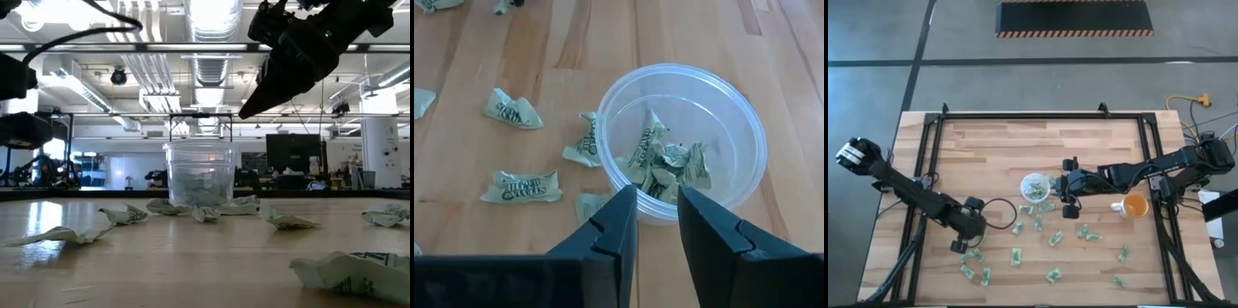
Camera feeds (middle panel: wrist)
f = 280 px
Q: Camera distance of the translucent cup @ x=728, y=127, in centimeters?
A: About 19.4 centimeters.
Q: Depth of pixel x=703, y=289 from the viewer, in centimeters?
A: 7.8 centimeters.
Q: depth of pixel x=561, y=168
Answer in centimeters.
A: The camera is 23.9 centimeters from pixel x=561, y=168.
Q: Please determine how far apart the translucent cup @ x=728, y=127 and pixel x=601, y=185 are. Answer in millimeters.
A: Estimated: 111 millimeters.
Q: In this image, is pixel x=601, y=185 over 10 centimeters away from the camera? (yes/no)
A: Yes.
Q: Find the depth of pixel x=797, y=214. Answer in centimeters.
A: 23.8 centimeters or so.
